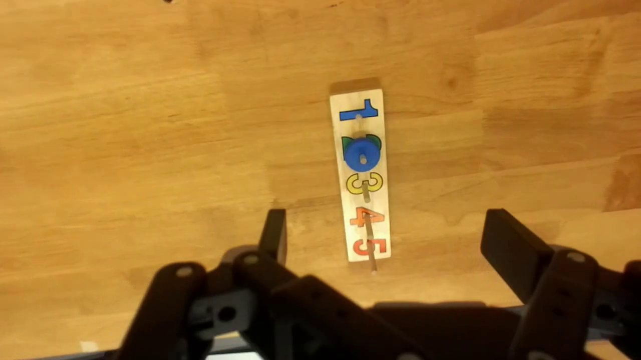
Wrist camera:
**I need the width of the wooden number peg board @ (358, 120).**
54 millimeters

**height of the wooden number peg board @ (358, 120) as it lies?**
18 millimeters

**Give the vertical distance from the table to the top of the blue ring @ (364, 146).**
18 millimeters

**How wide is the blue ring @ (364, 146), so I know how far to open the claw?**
38 millimeters

